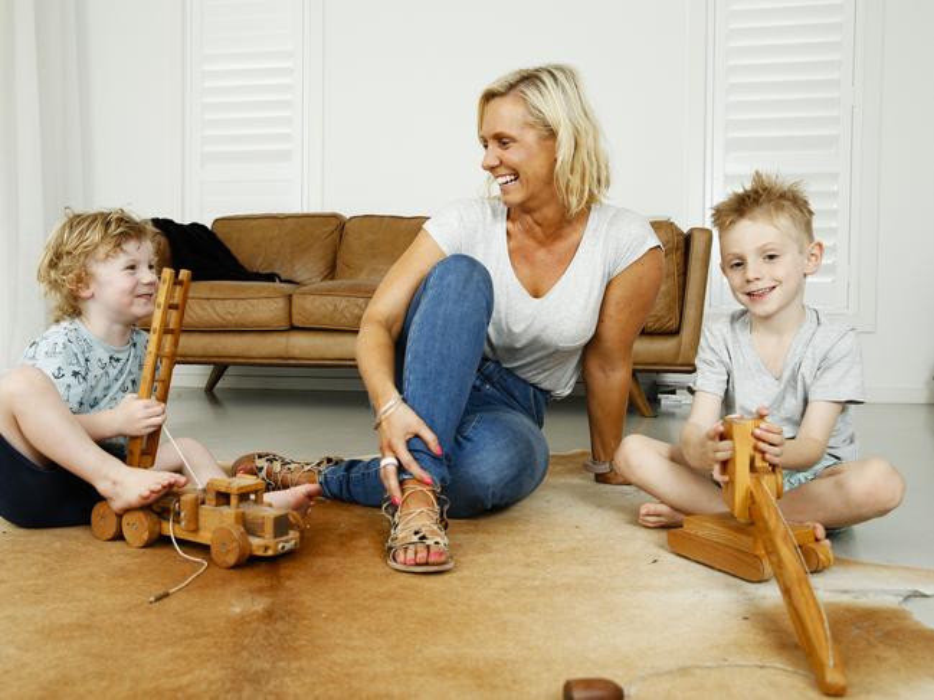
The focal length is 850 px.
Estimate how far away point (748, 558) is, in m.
1.110
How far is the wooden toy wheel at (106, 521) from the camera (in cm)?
135.8
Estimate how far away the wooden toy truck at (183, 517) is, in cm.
126.6
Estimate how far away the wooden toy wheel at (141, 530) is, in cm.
131.9
